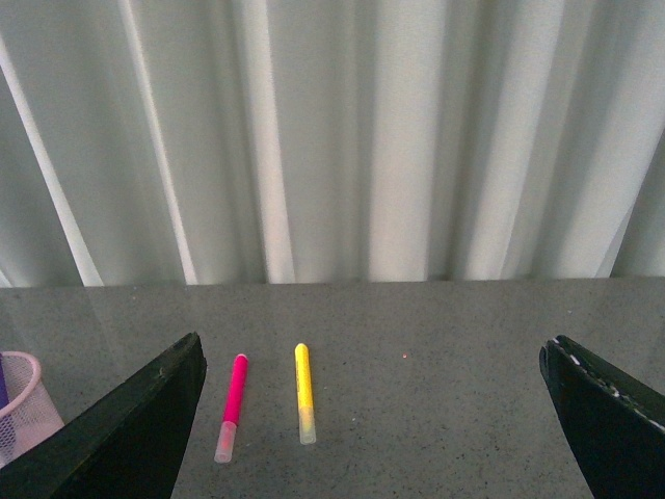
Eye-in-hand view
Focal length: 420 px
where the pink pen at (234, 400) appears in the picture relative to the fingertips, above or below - below
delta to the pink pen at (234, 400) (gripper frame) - left by 0.11 metres, down by 0.28 metres, forward by 0.22 metres
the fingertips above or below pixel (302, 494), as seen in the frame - above
